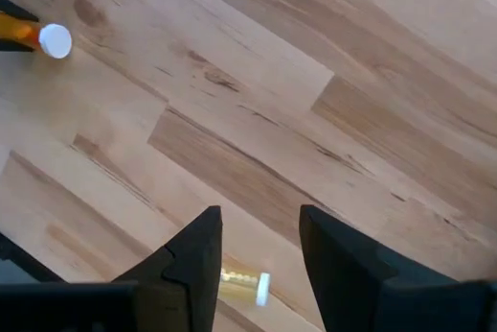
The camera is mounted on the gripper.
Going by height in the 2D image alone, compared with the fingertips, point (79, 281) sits lower.
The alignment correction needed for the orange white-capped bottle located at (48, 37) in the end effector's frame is 0.165 m left and 0.064 m up.
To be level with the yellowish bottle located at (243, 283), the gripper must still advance 0.129 m.
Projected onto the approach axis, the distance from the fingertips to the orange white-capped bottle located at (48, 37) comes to 0.176 m.
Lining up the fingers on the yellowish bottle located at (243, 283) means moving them 0.004 m left and 0.143 m down.
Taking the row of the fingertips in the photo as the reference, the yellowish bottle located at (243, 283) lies below it.
